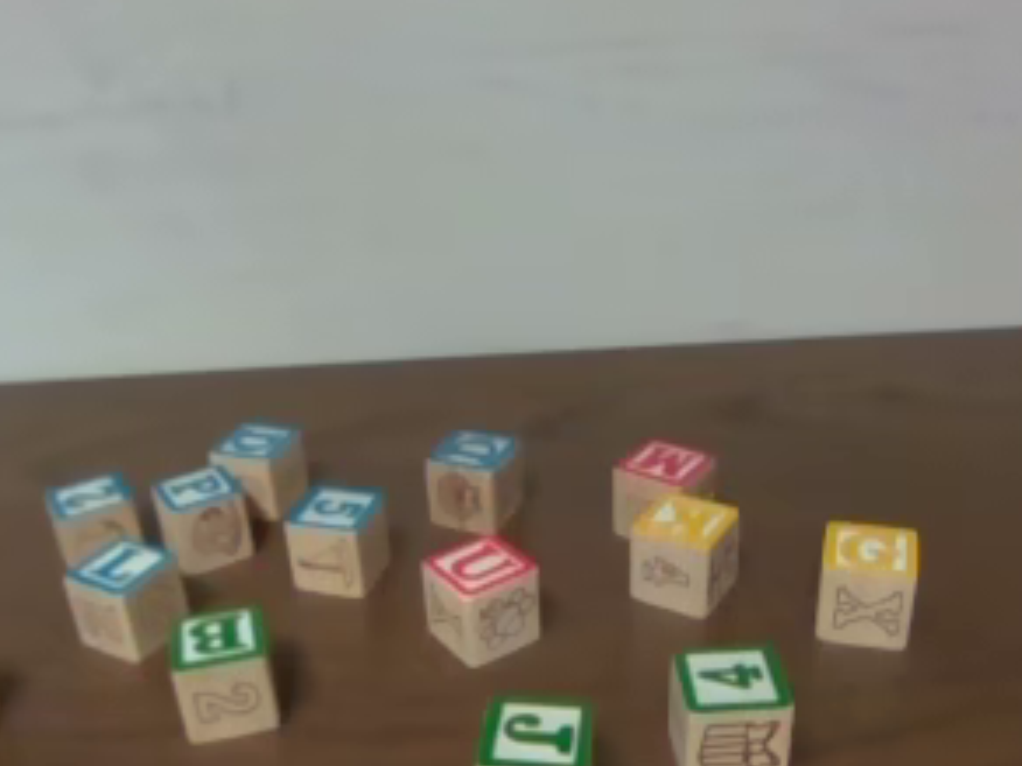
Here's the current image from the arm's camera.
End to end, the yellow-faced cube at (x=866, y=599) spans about 4 cm.
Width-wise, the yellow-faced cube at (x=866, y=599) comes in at 3 cm.
